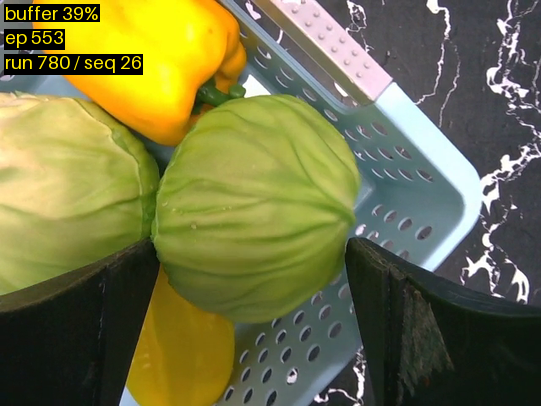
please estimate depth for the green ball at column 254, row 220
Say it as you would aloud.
Eleven centimetres

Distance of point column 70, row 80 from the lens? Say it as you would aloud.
Fourteen centimetres

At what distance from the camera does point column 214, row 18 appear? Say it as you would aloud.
Thirteen centimetres

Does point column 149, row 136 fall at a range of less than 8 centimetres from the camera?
No

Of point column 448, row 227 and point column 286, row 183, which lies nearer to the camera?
Point column 286, row 183

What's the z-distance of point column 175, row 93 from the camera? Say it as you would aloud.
Thirteen centimetres

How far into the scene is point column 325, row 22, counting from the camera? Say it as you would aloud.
Eleven centimetres

